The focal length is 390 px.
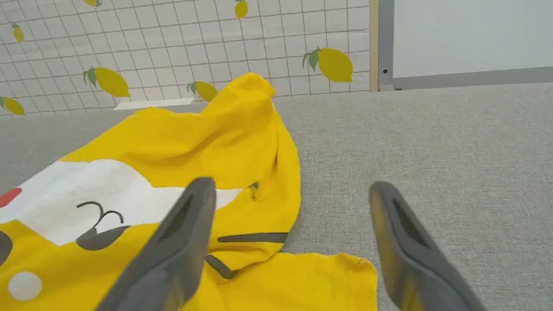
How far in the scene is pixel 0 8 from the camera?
950mm

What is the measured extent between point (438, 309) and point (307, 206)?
0.687ft

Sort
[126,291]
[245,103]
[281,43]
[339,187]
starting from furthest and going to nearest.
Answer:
1. [281,43]
2. [245,103]
3. [339,187]
4. [126,291]

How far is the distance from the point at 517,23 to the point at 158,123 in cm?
104.3

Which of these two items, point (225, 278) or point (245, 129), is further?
point (245, 129)

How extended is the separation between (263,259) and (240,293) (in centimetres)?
2.3

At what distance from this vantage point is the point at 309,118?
39.9cm

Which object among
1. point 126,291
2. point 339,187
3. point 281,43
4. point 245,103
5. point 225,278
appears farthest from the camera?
point 281,43

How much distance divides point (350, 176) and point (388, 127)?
8.5 cm

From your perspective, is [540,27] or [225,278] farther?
[540,27]

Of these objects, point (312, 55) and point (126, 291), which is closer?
point (126, 291)

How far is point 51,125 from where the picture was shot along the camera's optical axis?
0.469 m

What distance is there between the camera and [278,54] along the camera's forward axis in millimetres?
938

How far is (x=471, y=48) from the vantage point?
1.058 metres

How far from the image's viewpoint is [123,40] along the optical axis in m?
0.965

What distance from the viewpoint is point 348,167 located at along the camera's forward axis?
311 millimetres

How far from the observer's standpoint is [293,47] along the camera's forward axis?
36.29 inches

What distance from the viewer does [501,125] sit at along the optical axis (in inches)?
13.55

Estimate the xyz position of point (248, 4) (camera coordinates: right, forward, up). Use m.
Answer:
(-0.063, 0.879, 0.340)

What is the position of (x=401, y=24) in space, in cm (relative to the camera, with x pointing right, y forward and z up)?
(33.7, 104.4, 35.0)

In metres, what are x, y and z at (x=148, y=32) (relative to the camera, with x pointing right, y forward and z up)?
(-0.309, 0.945, 0.299)

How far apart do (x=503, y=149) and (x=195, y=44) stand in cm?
78.9

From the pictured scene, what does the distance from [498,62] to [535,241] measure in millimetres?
1009
